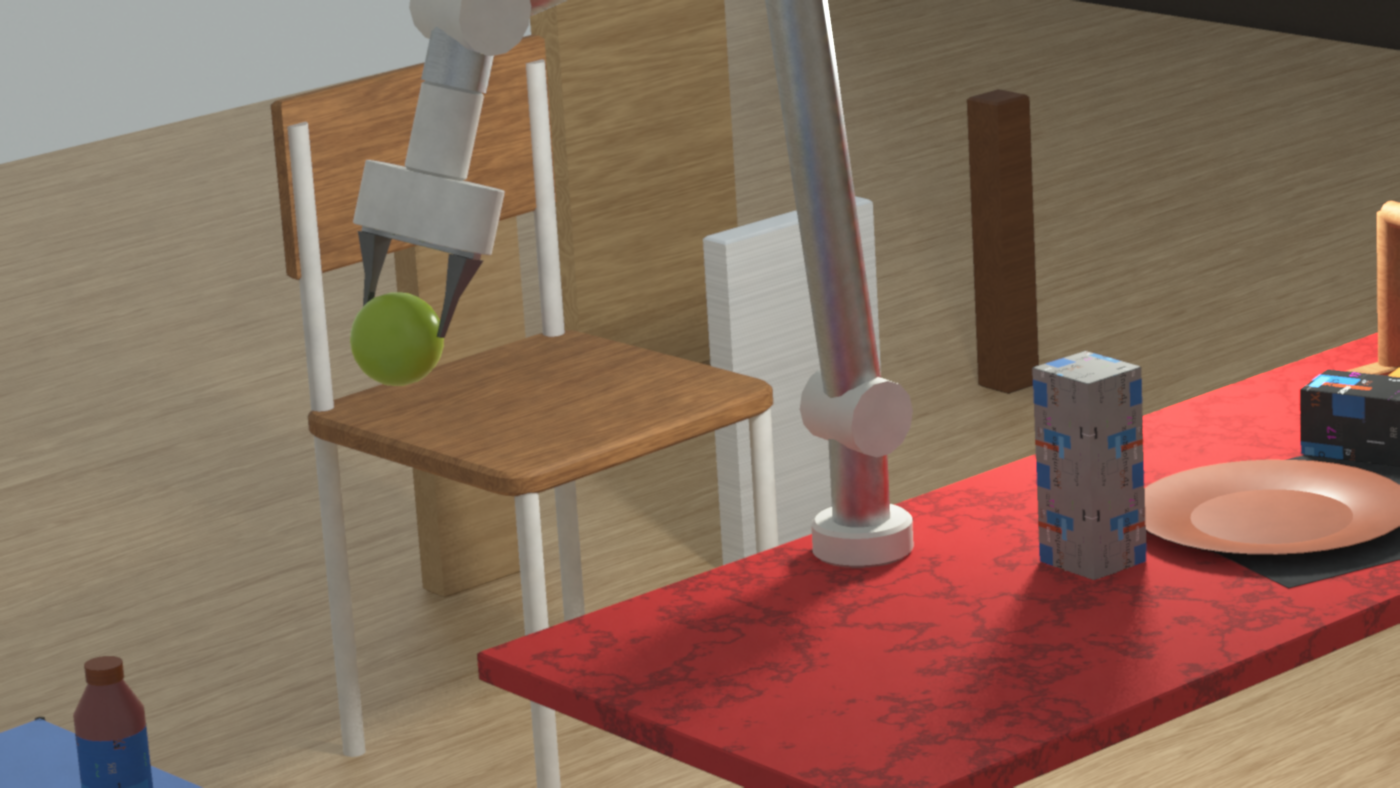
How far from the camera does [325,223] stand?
192.82 inches

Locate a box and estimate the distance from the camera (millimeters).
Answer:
[1090,464], 3724 millimeters

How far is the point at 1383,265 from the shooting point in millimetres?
4245

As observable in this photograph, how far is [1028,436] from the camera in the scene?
6.118 metres

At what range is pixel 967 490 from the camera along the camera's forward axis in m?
4.022

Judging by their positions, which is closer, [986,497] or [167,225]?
[986,497]

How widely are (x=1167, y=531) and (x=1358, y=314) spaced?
286.5 cm

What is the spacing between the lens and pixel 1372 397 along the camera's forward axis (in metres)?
4.001

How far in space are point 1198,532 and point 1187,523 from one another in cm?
2.9

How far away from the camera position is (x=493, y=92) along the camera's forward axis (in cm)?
504.5

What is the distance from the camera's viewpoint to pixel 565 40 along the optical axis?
6248 millimetres

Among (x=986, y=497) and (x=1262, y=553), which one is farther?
(x=986, y=497)

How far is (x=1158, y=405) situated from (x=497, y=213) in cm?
290.7

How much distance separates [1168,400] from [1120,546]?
98.35 inches

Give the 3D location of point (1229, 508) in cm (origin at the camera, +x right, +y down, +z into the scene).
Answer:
(51.5, 11.1, 391.0)

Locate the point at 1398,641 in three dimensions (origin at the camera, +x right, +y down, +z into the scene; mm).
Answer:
(910, 323, 5236)

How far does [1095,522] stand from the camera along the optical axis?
374.4 centimetres
